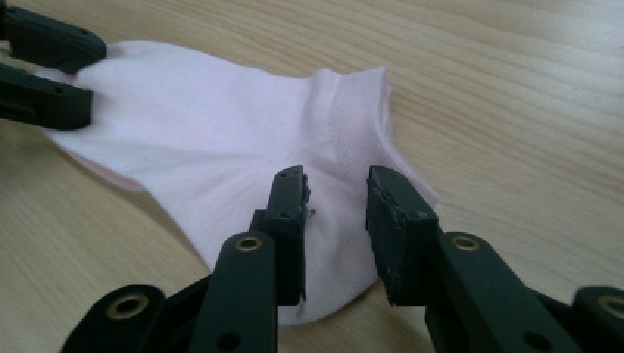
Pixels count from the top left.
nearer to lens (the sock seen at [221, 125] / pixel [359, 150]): Pixel [359, 150].
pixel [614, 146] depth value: 11.1 cm.
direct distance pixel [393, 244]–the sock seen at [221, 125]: 8.5 cm.
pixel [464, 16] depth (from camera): 15.4 cm.
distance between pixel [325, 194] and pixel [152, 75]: 11.0 cm.
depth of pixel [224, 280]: 5.7 cm.
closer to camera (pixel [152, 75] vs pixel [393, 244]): Pixel [393, 244].
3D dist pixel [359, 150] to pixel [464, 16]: 10.7 cm.
